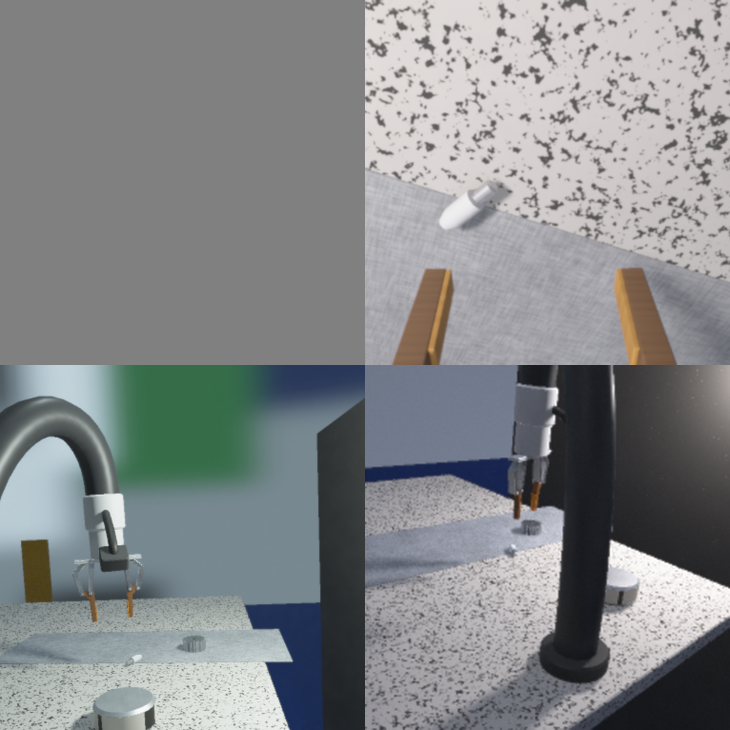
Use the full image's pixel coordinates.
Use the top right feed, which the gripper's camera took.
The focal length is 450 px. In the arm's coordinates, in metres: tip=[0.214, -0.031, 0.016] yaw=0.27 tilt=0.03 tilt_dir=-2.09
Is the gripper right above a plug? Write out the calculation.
Plug: pixel (467, 206)
Going straight down, the gripper lands at: (536, 136)
Error right in the image ≈ -0.037 m
Error up in the image ≈ -0.035 m
Image right, in the arm's axes = (cos(yaw), sin(yaw)) = (cos(0.27), sin(0.27)) = (0.964, 0.267)
Image up, in the arm's axes = (-sin(yaw), cos(yaw)) = (-0.267, 0.964)
Move = error right × image right + error up × image up = -0.037 × (0.964, 0.267) + (-0.035) × (-0.267, 0.964) = (-0.026, -0.044) m
Target = tip + move = (0.214, -0.031) + (-0.026, -0.044) = (0.188, -0.075) m
Length of the move = √((-0.026)² + (-0.044)²) = 0.051 m
Lined up (within 0.02 m)? 0.051 ≥ 0.02, so no
